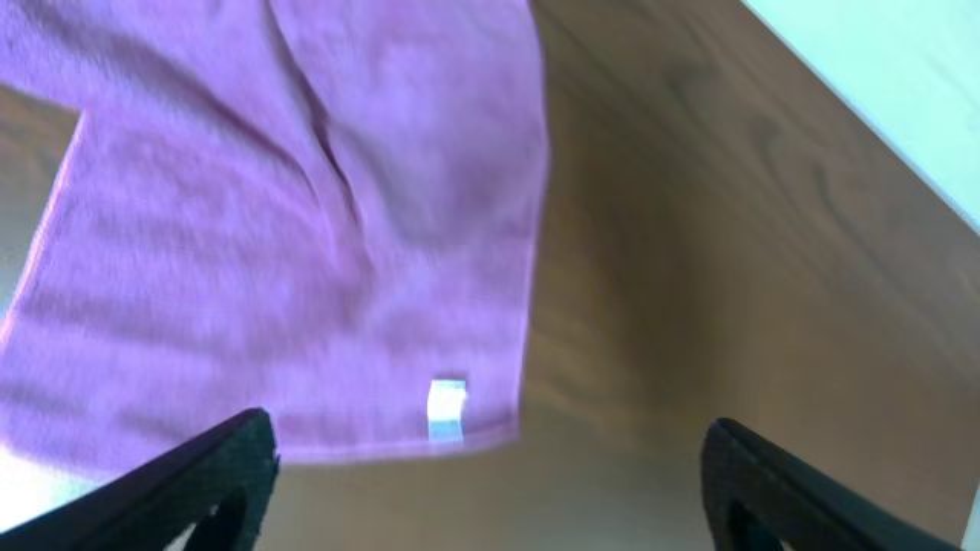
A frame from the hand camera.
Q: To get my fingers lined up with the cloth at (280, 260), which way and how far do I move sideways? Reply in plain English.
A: About 112 mm left, I think.
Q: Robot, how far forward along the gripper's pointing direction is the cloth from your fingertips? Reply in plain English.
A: 175 mm more.
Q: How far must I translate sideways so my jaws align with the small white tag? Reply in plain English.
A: About 24 mm left, I think.
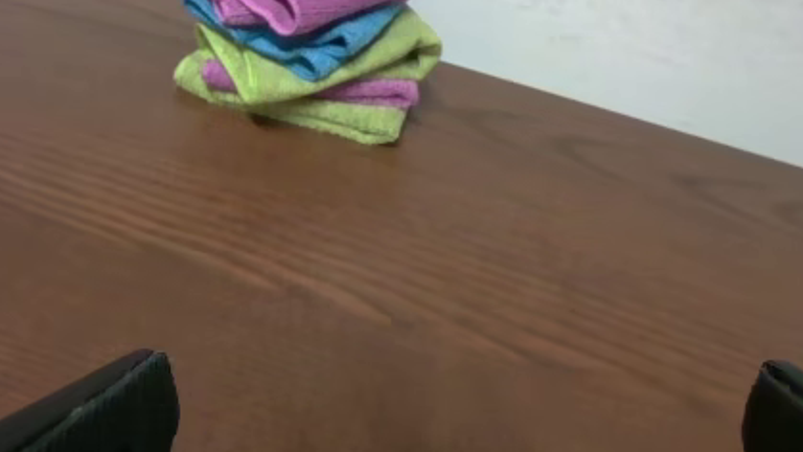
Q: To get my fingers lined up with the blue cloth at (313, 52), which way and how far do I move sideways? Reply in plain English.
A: About 97 mm left, I think.
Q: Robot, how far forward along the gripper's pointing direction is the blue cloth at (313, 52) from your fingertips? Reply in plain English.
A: 337 mm more.
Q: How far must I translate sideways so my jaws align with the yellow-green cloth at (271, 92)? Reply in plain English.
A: About 125 mm left, I think.
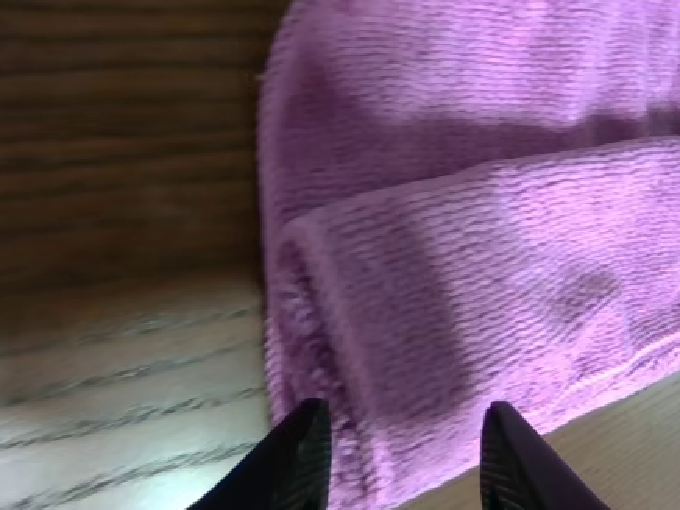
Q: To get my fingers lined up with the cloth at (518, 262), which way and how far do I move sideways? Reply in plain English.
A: About 30 mm right, I think.
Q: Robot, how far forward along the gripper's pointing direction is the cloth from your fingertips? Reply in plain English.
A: 42 mm more.
